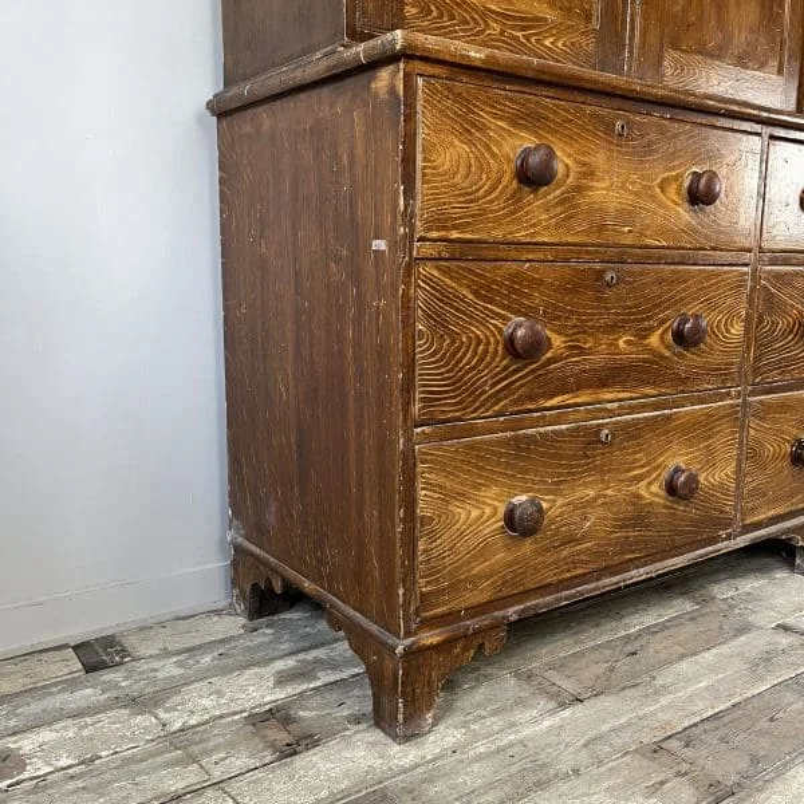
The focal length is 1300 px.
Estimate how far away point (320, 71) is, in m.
1.855
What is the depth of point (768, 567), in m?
2.579
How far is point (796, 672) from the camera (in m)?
2.088
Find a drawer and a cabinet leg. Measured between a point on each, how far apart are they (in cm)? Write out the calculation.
Drawer: pixel (579, 173), depth: about 192.5 cm
Cabinet leg: pixel (412, 676), depth: about 187.5 cm
Offset in the image plane: about 77.3 cm
Depth offset = 192.5 - 187.5 = 5.0 cm
Total distance = sqrt(offset in the image plane^2 + depth offset^2) = sqrt(77.3^2 + 5.0^2) = 77.5 cm
